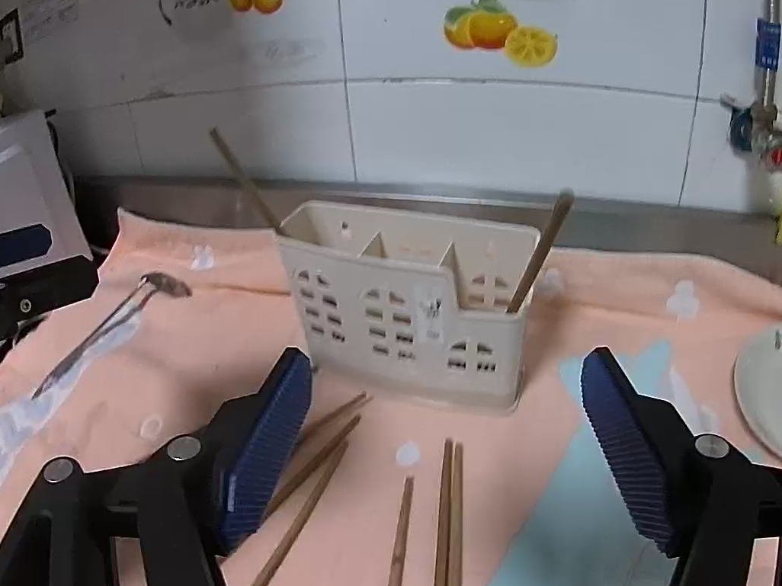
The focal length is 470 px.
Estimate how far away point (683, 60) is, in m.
0.352
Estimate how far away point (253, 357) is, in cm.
41.9
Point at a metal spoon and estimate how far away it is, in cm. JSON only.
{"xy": [170, 286], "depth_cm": 48.3}
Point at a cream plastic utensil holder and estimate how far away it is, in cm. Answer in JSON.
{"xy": [411, 304], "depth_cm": 32.2}
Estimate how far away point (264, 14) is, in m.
0.409
